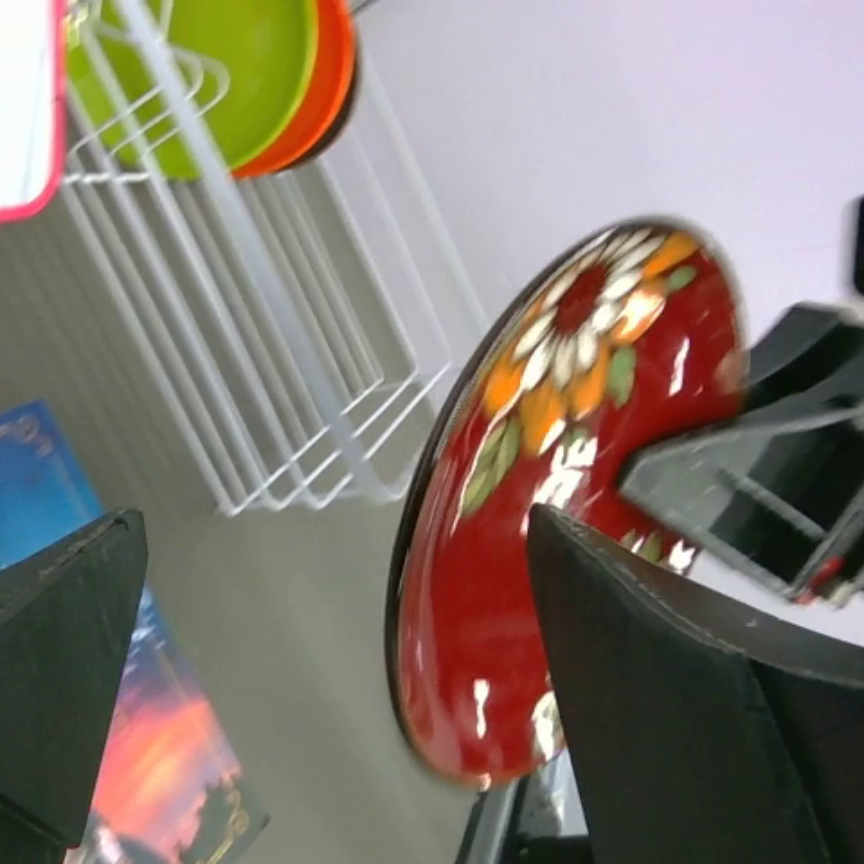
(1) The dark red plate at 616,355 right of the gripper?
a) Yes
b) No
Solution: a)
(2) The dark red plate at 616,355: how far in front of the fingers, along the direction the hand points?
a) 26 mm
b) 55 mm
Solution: b)
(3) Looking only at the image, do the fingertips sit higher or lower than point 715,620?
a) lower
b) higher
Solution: b)
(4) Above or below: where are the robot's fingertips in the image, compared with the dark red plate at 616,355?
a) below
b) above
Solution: a)
